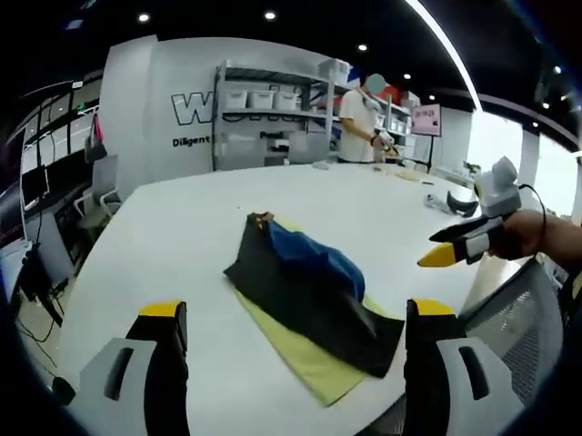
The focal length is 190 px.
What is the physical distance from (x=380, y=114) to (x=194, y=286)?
402.0 cm

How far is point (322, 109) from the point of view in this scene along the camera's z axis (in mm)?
2762

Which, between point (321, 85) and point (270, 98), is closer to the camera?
point (270, 98)

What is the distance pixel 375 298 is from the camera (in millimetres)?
270

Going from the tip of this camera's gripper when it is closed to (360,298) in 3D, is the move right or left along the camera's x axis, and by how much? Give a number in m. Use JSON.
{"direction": "right", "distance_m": 0.092}

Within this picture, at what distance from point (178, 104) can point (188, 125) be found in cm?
36.8

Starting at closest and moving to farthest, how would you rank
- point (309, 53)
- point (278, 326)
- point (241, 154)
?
1. point (278, 326)
2. point (241, 154)
3. point (309, 53)

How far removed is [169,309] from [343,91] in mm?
3398

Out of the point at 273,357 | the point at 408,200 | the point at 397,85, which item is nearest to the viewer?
the point at 273,357

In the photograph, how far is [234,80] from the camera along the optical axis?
2.142 metres

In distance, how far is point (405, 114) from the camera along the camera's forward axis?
355.4cm

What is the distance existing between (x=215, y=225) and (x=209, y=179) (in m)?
0.545

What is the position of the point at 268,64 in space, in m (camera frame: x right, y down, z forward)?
(-0.423, -2.403, 2.289)

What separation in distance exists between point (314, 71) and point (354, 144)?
91.58 inches

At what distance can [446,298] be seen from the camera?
247 mm

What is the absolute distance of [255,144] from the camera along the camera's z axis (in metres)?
1.996

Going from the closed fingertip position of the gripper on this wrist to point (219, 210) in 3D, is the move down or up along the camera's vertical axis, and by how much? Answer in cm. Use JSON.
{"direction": "up", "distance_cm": 7.4}

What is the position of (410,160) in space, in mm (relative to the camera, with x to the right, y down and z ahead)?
(1276, -641, 1810)

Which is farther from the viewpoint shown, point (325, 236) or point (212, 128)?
point (212, 128)

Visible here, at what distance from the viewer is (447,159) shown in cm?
385.1

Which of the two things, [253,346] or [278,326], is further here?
[278,326]

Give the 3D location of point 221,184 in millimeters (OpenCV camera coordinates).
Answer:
(-330, -147, 805)

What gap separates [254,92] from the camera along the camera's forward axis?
190.3 cm

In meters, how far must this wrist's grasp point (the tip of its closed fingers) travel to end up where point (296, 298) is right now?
0.146

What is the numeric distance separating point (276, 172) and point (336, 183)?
0.352 meters

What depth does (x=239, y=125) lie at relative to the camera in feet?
8.198

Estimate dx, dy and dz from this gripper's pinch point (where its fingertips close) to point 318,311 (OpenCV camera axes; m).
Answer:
(0.033, 0.072, 0.107)
